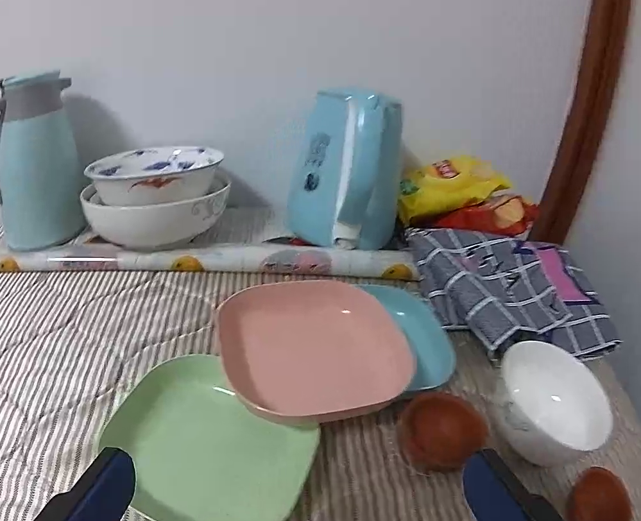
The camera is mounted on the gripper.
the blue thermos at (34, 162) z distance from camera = 39.6 centimetres
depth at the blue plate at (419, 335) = 38.3 centimetres
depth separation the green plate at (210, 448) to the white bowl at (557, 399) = 5.9 centimetres
